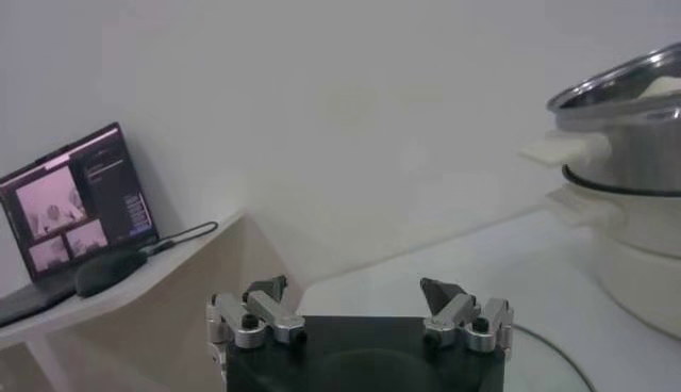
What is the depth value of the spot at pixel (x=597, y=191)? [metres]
0.300 metres

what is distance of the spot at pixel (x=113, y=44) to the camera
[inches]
26.7 inches

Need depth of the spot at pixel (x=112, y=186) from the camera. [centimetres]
71.9 centimetres

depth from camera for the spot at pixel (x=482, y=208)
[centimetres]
65.6 centimetres

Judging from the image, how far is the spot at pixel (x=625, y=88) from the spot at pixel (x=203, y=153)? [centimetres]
67.7 centimetres

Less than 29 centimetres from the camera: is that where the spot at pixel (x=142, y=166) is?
No

